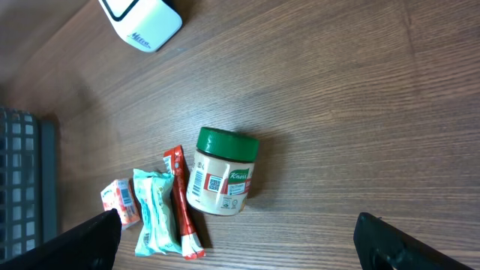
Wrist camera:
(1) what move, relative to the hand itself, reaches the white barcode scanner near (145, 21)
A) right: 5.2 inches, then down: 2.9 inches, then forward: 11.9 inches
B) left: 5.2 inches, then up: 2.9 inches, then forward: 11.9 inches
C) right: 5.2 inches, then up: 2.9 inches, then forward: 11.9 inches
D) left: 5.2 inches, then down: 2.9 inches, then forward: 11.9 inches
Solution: B)
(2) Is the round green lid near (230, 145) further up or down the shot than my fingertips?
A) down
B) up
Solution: B)
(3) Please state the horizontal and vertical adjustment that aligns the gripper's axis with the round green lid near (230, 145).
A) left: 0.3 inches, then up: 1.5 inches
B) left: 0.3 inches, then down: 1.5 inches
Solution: B)
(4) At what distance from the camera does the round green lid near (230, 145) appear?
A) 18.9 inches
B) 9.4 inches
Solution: B)
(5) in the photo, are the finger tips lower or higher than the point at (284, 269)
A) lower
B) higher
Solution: B)
